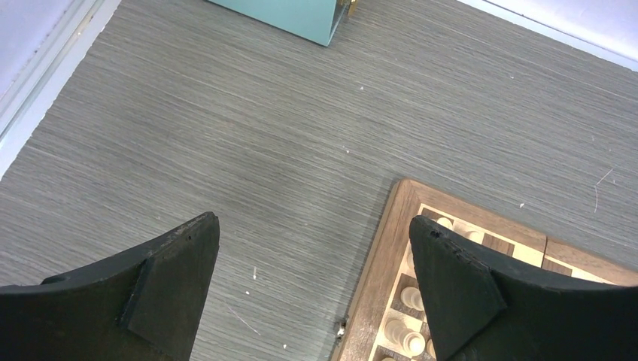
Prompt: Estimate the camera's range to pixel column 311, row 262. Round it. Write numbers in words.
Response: thirty centimetres

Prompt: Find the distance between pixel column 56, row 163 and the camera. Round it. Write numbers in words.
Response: twenty-nine centimetres

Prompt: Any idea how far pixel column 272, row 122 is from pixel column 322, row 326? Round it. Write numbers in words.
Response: twenty centimetres

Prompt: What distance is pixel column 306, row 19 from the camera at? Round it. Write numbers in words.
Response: thirty-one centimetres

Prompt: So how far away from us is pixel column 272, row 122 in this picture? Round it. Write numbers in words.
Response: thirty-two centimetres

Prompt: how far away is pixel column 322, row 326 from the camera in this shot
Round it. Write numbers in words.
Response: twenty-eight centimetres

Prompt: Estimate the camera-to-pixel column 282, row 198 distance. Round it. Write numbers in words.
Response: thirty-one centimetres

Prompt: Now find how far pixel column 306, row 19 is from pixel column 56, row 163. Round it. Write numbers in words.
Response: twenty-seven centimetres

